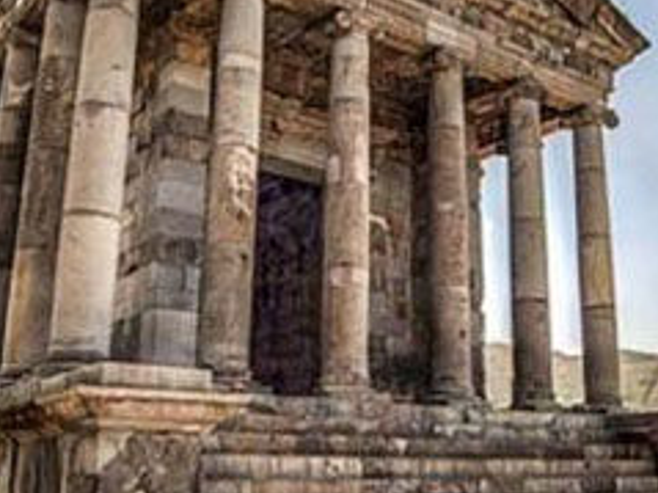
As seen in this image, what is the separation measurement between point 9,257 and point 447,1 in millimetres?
7327

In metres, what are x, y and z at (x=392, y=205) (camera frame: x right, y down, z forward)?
(1.29, -0.82, 16.50)

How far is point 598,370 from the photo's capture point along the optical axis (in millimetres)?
13027

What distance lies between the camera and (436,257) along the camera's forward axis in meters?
12.3

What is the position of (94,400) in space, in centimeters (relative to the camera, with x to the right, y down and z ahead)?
(-161, 109, 633)

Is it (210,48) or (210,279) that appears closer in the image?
(210,279)

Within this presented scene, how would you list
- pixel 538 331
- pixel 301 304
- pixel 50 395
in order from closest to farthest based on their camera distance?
1. pixel 50 395
2. pixel 538 331
3. pixel 301 304

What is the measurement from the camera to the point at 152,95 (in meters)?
13.8

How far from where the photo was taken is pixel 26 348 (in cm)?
1027

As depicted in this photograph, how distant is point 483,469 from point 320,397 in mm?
2167

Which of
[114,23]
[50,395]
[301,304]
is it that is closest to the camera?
[50,395]

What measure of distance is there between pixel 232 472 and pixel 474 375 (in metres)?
8.04

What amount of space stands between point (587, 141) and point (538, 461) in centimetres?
677

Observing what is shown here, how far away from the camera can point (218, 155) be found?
10286mm

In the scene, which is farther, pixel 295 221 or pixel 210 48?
pixel 295 221

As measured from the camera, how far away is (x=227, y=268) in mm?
10370

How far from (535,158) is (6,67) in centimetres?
796

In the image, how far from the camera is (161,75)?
13.5m

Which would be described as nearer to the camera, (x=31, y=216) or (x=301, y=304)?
(x=31, y=216)

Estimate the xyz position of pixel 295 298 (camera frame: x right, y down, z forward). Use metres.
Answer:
(-0.56, 0.99, 16.34)

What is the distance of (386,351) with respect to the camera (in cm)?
1551

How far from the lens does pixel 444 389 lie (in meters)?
11.7

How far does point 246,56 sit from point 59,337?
4.09m
